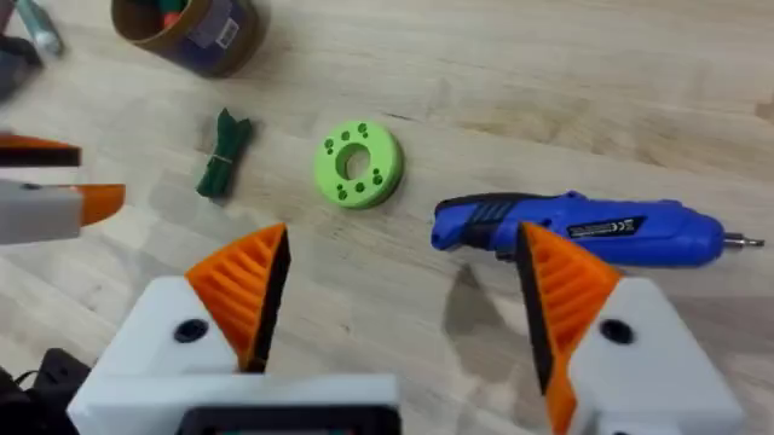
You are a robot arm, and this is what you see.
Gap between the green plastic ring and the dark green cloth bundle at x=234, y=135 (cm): 11
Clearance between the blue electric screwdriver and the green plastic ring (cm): 6
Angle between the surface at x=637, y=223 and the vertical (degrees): 79
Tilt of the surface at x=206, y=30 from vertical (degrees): 2
